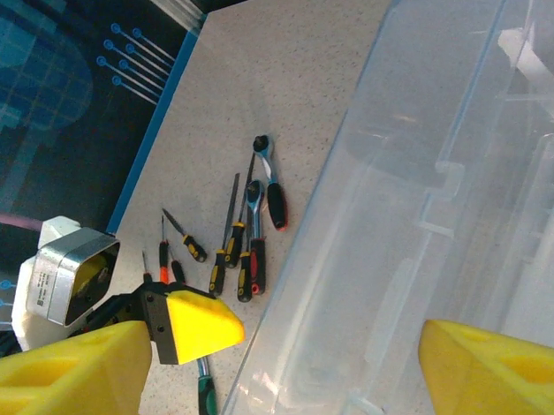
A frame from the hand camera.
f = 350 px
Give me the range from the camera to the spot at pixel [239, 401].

About 38.2 cm

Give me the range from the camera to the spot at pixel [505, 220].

About 27.5 cm

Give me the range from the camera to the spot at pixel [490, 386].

About 6.3 cm

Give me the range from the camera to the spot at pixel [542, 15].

About 30.7 cm

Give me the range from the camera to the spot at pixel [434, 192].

About 31.8 cm

